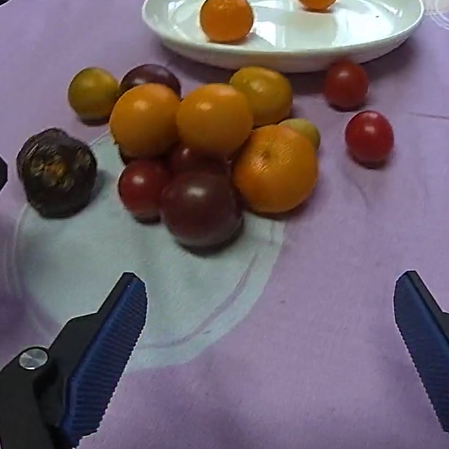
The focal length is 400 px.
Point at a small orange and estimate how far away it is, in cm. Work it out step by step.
Position in the image: (274, 168)
Opposite edges: (252, 210), (299, 133)
Span in pixels = √((299 - 252)² + (210 - 133)²) = 90 px
True span ≈ 4.4 cm
Depth = focal length × true span / span in pixels = 400 × 4.4 / 90 = 19.6 cm
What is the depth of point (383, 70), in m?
0.302
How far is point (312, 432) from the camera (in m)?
0.128
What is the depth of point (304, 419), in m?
0.132
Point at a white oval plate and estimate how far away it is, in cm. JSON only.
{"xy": [376, 12], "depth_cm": 37.0}
